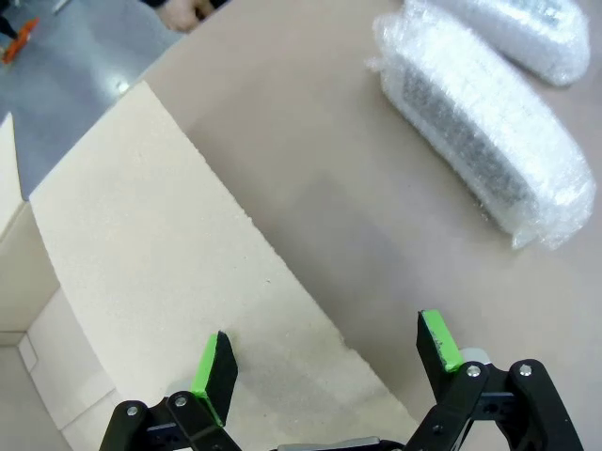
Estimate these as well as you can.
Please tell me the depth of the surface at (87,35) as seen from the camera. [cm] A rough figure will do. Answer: roughly 160 centimetres
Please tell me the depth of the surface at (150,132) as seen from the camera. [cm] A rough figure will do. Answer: roughly 17 centimetres
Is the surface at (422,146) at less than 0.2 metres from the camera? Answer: no
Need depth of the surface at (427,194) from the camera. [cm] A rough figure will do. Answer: roughly 24 centimetres
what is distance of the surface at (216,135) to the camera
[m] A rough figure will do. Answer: roughly 0.28 metres
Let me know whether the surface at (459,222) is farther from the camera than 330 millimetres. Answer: no
